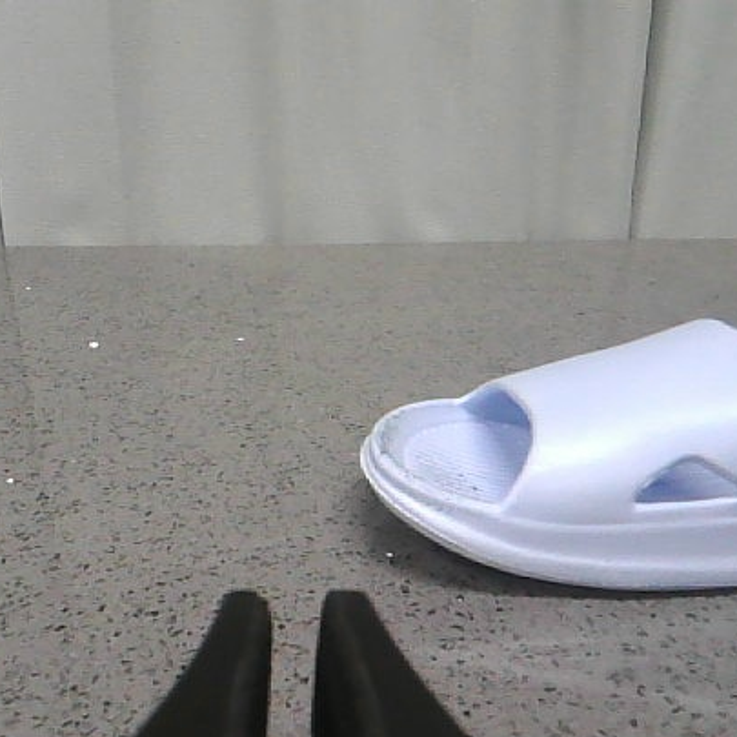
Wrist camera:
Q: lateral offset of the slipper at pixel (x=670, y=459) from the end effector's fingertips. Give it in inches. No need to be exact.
4in to the right

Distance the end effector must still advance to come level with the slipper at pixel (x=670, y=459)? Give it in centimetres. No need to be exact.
~13cm

